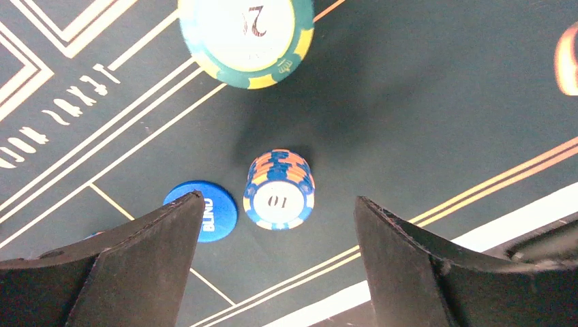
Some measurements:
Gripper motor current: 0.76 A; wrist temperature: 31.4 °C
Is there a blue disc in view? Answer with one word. Yes
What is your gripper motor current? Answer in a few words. It is 0.76 A.
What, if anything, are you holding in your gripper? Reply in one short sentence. I don't appear to be holding anything, as my fingers are open.
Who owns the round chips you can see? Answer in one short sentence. I can't tell from the photo who owns them.
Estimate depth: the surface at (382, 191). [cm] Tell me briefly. Approximately 19.9 cm.
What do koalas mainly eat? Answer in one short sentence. Koalas mainly eat eucalyptus leaves.
